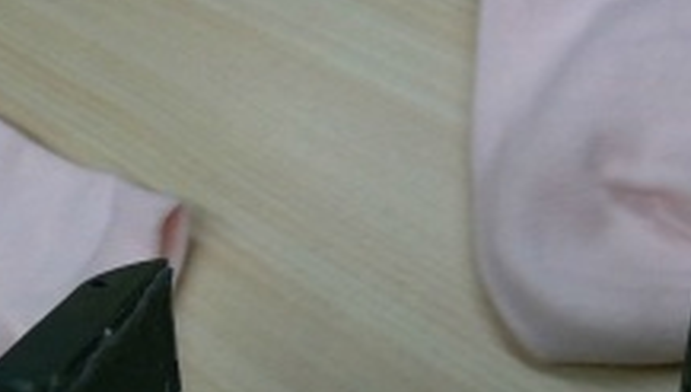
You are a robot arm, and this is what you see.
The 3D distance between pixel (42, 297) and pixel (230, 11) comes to 9.2 centimeters.
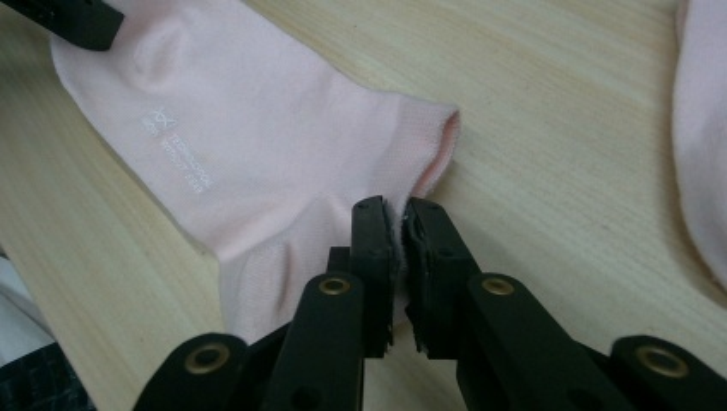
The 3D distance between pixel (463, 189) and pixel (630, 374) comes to 7.4 centimeters.
